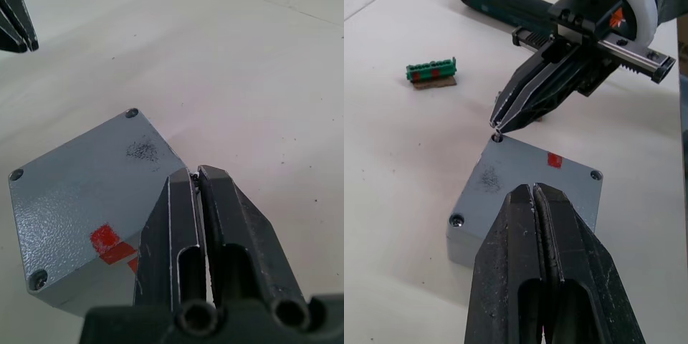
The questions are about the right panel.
Operator: Assess if the point at (x=666, y=137) is at a larger distance from the camera than the point at (x=446, y=100). Format: JSON
Robot: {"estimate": true}
Operator: Assess if the point at (x=391, y=92) is at a larger distance from the camera than the lid located at (x=535, y=170). Format: JSON
Robot: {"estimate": true}
Operator: Assess if the point at (x=676, y=232) is at a larger distance from the camera than the point at (x=494, y=155). Format: JSON
Robot: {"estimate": true}
Operator: Assess if the point at (x=668, y=111) is at a larger distance from the camera than the point at (x=494, y=253). Format: JSON
Robot: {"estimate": true}
